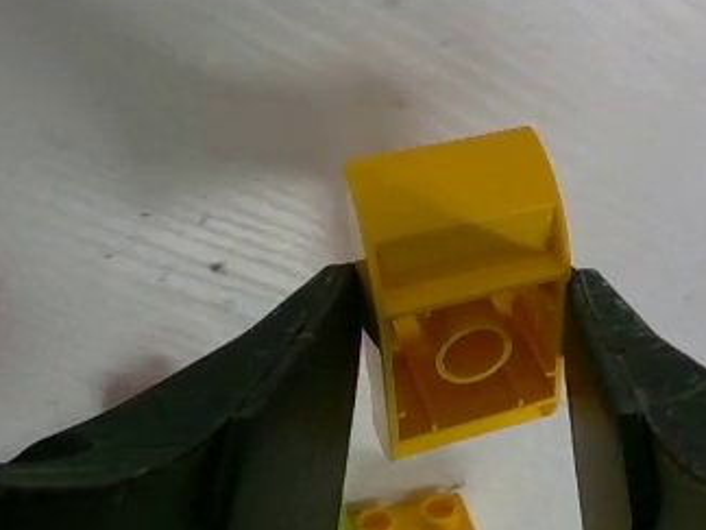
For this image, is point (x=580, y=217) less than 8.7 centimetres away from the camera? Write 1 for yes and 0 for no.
0

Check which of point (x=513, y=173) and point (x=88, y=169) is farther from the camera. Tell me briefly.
Between point (x=513, y=173) and point (x=88, y=169), the object deeper in the scene is point (x=88, y=169).

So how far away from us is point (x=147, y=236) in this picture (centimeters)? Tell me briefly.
The distance from the camera to point (x=147, y=236) is 17.1 centimetres.

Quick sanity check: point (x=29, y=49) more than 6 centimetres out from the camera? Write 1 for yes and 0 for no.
1

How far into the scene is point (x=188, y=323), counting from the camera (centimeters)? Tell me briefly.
Point (x=188, y=323) appears at a camera distance of 18.2 centimetres.

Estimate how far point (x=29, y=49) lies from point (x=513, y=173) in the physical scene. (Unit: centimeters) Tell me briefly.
Taking depth into account, point (x=513, y=173) and point (x=29, y=49) are 8.3 centimetres apart.

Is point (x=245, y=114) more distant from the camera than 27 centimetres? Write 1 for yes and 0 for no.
0

